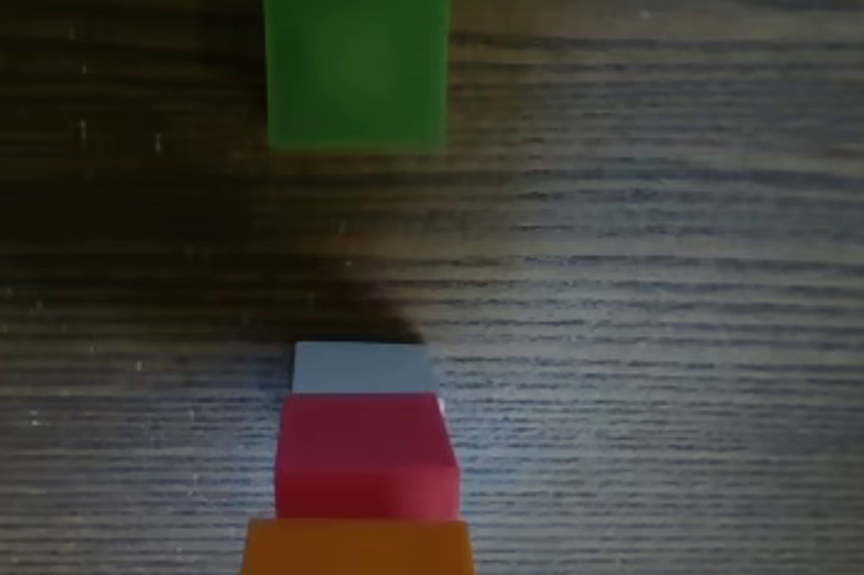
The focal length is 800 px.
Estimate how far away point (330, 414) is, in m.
0.127
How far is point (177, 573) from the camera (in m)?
0.175
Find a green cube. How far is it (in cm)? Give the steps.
Pixel: (352, 8)
Edge pixels: (268, 54), (445, 54)
Apparent span = 445 − 268 = 177 px
Actual span ≈ 2.5 cm
Depth = focal length × actual span / apparent span = 800 × 2.5 / 177 = 11.3 cm
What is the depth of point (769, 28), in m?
0.136
